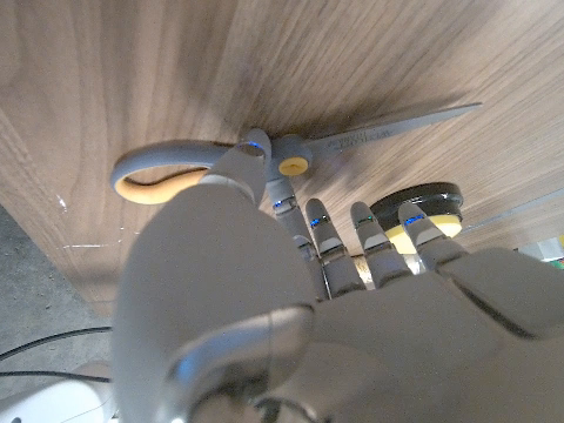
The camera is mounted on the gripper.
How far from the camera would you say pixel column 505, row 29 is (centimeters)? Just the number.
10.8
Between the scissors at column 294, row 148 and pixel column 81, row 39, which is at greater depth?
scissors at column 294, row 148
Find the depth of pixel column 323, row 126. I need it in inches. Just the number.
5.6
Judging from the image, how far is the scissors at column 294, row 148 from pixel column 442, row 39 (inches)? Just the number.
2.9
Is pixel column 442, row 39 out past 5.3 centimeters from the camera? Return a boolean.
True
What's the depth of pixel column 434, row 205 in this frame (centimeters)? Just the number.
21.8
